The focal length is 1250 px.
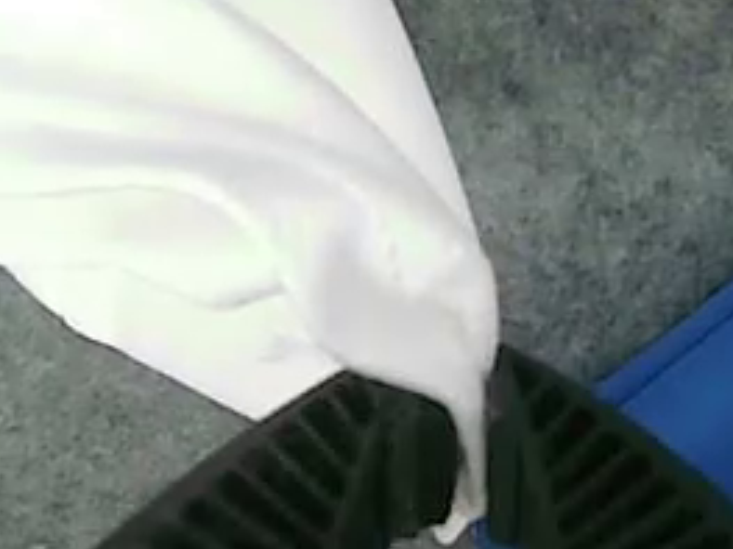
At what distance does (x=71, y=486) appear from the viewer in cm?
28.0

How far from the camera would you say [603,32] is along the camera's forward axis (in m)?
0.253

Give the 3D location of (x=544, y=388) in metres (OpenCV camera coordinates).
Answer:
(0.017, 0.011, 0.124)

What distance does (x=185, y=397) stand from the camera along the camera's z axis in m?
0.275

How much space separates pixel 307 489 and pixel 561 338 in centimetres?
17.1

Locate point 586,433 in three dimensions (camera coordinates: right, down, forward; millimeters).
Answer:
(21, 15, 119)

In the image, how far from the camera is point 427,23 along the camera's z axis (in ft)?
0.828

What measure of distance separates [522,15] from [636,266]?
2.39 inches

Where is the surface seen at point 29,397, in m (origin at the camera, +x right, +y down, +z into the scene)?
(-0.068, 0.025, 0.274)

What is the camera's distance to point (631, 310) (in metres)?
0.273

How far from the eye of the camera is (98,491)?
281mm

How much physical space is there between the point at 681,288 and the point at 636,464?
166 millimetres

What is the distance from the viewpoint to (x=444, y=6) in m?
0.251

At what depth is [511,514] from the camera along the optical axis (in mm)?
120

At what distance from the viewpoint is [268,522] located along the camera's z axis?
4.20 inches
